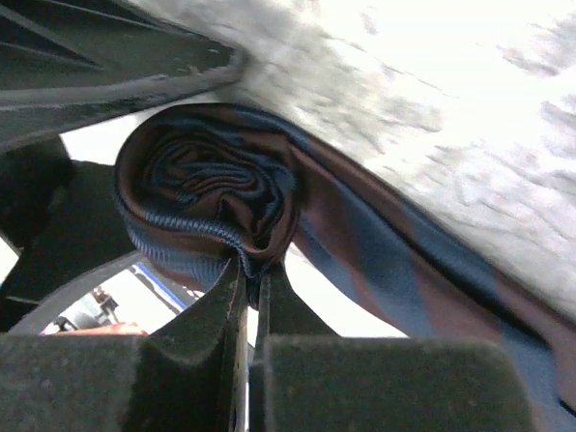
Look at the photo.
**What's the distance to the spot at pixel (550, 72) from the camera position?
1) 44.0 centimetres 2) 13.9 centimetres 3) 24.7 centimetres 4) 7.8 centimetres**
4)

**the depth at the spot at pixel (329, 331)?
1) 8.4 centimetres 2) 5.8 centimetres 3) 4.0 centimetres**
1)

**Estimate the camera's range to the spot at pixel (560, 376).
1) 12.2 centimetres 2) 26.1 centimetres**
1)

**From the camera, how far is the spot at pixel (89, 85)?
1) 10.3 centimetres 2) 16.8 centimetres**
1)

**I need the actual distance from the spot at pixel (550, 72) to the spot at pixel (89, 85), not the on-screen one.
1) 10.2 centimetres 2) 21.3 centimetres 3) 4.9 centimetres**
1)

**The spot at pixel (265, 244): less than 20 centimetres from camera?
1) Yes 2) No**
1)

